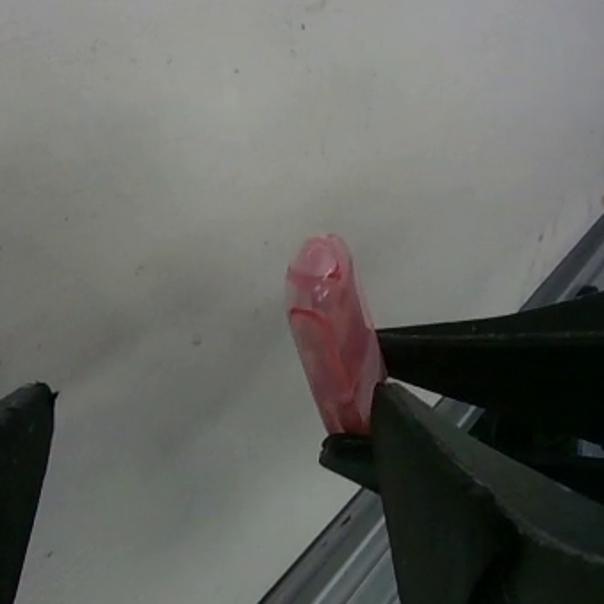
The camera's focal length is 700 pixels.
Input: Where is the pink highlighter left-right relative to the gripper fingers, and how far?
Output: 2.3 centimeters to the right
